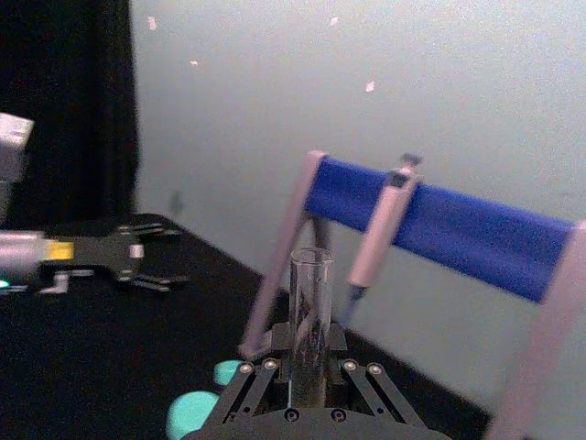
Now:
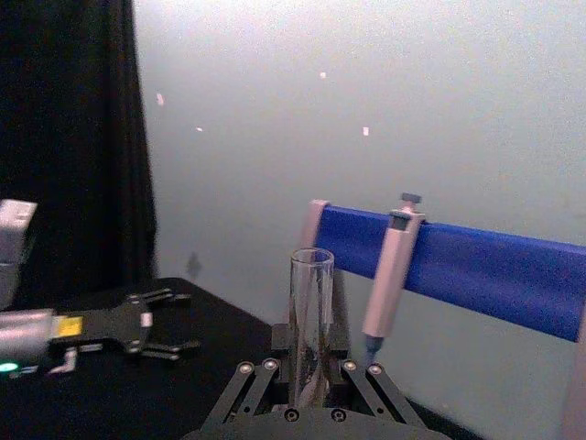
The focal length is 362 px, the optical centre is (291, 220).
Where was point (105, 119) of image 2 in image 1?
[90, 39]
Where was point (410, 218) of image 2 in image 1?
[408, 179]
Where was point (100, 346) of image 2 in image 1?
[91, 271]
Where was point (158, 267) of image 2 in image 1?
[140, 201]
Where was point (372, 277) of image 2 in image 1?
[362, 230]
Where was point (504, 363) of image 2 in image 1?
[470, 318]
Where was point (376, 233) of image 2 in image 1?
[372, 189]
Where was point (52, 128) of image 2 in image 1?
[30, 42]
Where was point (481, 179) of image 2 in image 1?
[477, 147]
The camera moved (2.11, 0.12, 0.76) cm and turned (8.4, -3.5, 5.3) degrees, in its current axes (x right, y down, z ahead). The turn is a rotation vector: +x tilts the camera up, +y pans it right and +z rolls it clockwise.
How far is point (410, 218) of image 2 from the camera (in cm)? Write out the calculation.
Same point in image 1: (408, 179)
Lens distortion: small
Corrected for the turn = (408, 179) rotated by (-8.4, 3.5, -5.3) degrees = (430, 220)
Shift in x = 430 - 410 = 20 px
Pixels from centre = 430 - 291 = 139 px
Depth = (focal length × move right - pixels from centre × move ahead) / shift = (362 × 2.11 - 139 × 0.76) / 20 = (763.82 - 105.64) / 20 = 658.18 / 20 = 32.9 cm
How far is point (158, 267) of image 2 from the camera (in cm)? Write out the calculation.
Same point in image 1: (140, 201)
Lens distortion: small
Corrected for the turn = (140, 201) rotated by (-8.4, 3.5, -5.3) degrees = (166, 267)
Shift in x = 166 - 158 = 8 px, too small to triangulate
Depth ≈ 104.1 cm
